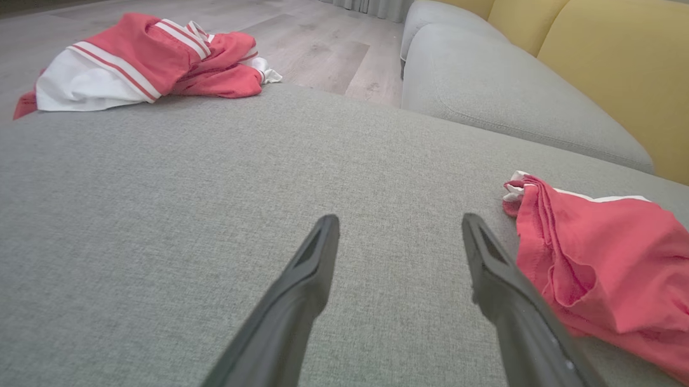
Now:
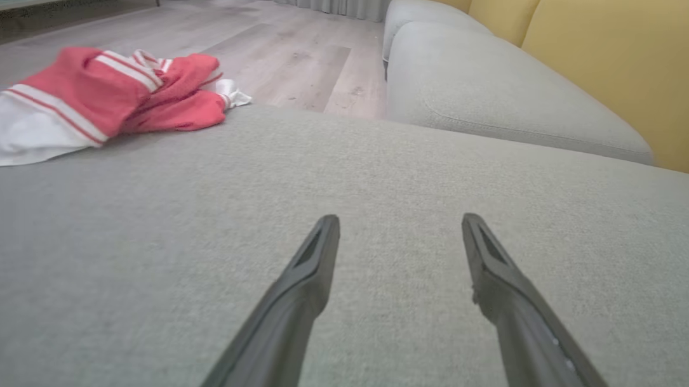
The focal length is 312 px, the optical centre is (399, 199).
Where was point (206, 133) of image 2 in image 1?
[244, 101]
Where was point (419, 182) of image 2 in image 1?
[432, 160]
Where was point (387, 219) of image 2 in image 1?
[403, 185]
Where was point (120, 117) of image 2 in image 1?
[174, 78]
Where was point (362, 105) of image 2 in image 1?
[376, 100]
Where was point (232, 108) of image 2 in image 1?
[266, 83]
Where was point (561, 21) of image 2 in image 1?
[577, 35]
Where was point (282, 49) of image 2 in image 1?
[303, 41]
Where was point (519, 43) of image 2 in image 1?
[535, 52]
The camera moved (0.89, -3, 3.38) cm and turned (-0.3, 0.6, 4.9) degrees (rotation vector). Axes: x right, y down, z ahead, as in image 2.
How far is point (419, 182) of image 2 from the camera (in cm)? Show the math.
In image 1: (432, 160)
Lens distortion: small
Corrected for the turn = (432, 160) rotated by (0.3, -0.6, -4.9) degrees = (425, 156)
Parallax in y = 156 − 182 = -26 px
Pixels from centre = 156 − 199 = -43 px
Depth = (focal length × move down − pixels from centre × move ahead) ÷ parallax = (312 × (-3) − (-43) × 3.38) ÷ (-26) = (-936 − (-145.34)) ÷ (-26) = -790.66 ÷ (-26) = 30.4 cm
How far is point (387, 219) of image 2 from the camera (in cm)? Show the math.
In image 1: (403, 185)
Lens distortion: small
Corrected for the turn = (403, 185) rotated by (0.3, -0.6, -4.9) degrees = (398, 183)
Parallax in y = 183 − 219 = -36 px
Pixels from centre = 183 − 199 = -16 px
Depth = (focal length × move down − pixels from centre × move ahead) ÷ parallax = (312 × (-3) − (-16) × 3.38) ÷ (-36) = (-936 − (-54.08)) ÷ (-36) = -881.92 ÷ (-36) = 24.5 cm
